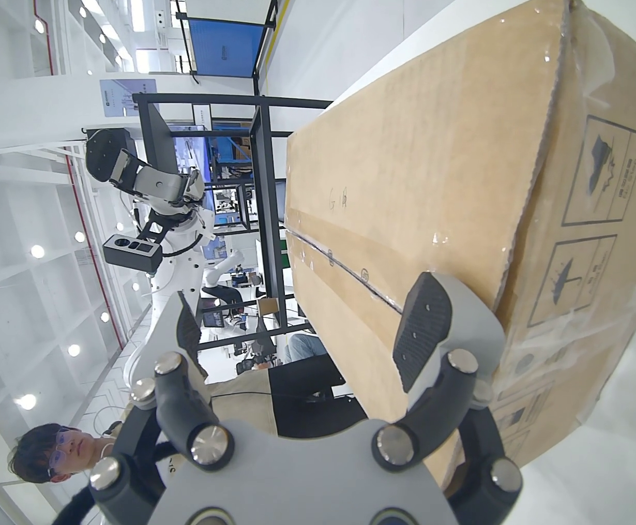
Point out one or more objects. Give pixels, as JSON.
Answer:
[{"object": "box", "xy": [406, 198]}]

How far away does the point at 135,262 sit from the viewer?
32.5cm

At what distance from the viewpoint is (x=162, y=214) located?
379mm

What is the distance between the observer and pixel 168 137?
89.3cm

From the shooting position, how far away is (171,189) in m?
0.339

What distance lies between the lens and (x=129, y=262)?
12.78 inches

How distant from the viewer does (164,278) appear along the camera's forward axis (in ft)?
1.601

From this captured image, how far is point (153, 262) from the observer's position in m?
0.336
